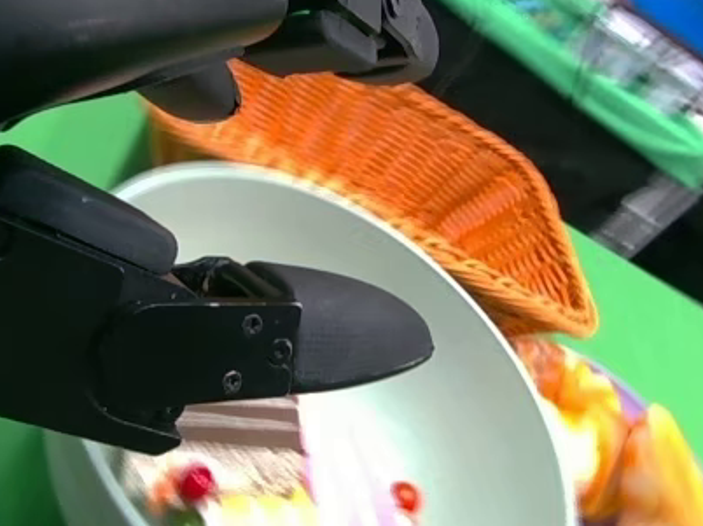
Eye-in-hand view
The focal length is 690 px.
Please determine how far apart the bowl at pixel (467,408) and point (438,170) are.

9.4 inches.

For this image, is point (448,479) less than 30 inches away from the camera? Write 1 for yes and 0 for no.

1

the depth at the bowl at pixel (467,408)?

12.8 inches.

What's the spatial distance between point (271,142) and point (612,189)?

29.6 inches.

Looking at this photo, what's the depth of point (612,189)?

42.8 inches.

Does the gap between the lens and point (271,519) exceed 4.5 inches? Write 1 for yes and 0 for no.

1

